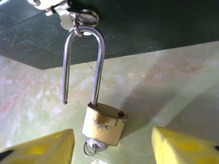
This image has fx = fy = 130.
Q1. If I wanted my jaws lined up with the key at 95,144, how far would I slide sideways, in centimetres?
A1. left 1.4 centimetres

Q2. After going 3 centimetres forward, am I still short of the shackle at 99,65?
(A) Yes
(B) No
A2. (B) No

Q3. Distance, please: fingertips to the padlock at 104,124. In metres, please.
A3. 0.010 metres

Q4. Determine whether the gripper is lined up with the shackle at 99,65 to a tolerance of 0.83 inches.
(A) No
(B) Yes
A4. (A) No

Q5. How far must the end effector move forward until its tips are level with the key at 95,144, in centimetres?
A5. 0.9 centimetres

